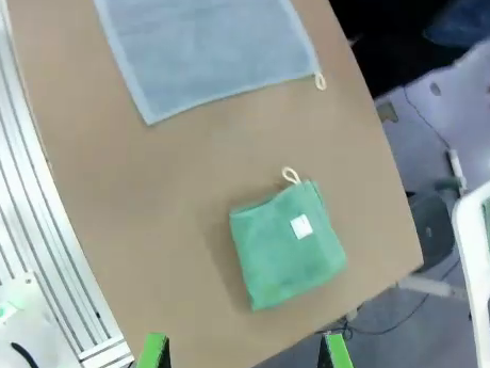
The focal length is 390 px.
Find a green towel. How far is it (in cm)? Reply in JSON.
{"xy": [290, 251], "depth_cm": 63.1}
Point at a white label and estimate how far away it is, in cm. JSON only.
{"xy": [301, 226], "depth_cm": 64.1}
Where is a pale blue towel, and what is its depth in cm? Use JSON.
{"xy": [195, 41], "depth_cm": 59.1}
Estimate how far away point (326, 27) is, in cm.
67.8
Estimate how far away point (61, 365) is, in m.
0.649
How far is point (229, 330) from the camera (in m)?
0.630
